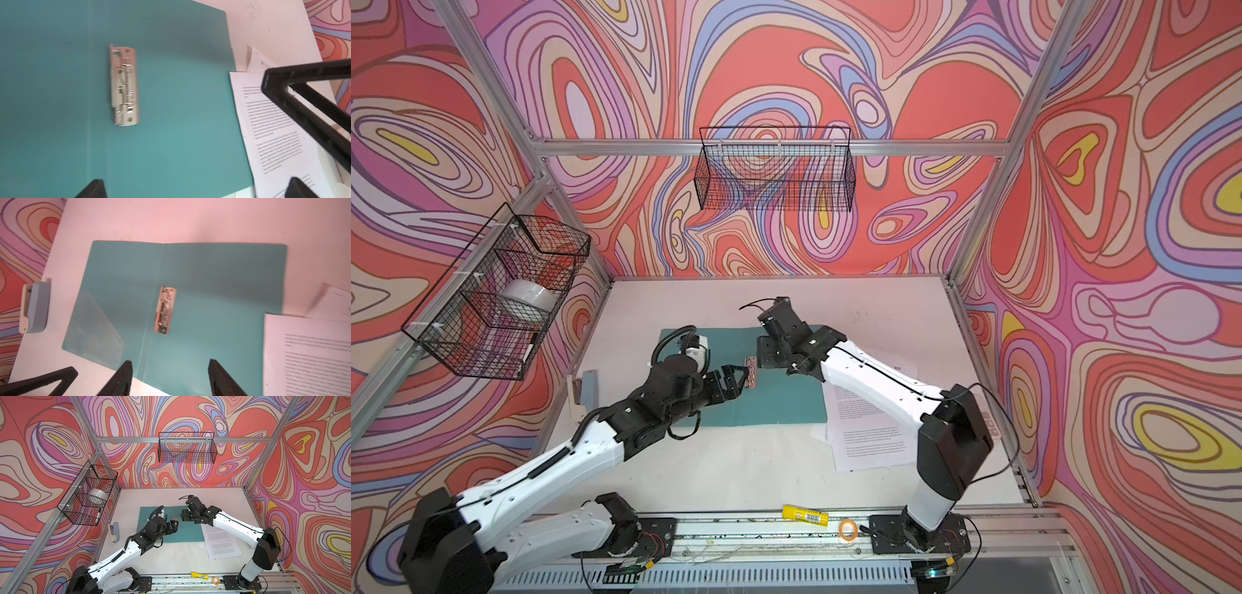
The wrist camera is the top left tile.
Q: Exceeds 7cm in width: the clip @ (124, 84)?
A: no
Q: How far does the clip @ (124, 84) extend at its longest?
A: roughly 9.9cm
